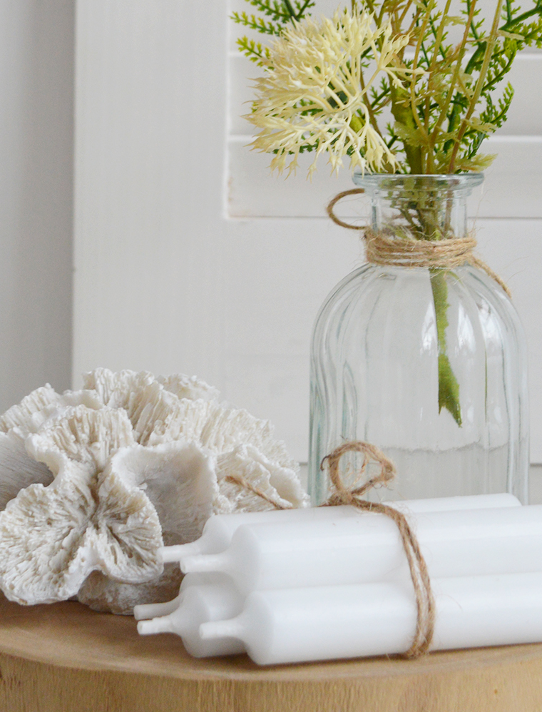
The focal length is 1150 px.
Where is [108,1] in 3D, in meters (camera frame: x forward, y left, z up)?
(0.79, 0.12, 0.25)

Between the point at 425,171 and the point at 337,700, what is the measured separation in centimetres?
27

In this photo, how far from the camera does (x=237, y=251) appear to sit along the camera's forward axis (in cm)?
81

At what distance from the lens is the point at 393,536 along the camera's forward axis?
1.62ft

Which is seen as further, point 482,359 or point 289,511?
point 482,359

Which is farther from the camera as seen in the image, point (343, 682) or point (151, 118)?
point (151, 118)

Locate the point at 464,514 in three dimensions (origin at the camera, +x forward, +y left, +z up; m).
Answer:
(0.51, -0.09, -0.07)

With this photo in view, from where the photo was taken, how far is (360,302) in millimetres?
632

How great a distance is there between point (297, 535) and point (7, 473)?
161 mm

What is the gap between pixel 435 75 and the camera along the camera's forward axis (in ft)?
1.88

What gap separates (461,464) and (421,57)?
22 cm

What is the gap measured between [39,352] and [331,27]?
1.31ft

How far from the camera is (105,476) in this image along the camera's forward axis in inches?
20.9

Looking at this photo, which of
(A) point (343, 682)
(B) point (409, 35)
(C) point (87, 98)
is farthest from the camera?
(C) point (87, 98)

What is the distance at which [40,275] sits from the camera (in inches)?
33.4

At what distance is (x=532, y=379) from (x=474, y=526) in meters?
0.34

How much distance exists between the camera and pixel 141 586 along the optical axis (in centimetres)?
56

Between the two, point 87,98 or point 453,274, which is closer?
point 453,274

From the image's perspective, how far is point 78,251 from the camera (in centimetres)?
81

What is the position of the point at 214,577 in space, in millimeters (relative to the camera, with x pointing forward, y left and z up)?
(500, 24, -93)

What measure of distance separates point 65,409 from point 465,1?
1.06ft

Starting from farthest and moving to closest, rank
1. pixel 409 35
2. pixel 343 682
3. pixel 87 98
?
1. pixel 87 98
2. pixel 409 35
3. pixel 343 682

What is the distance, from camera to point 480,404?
24.5 inches
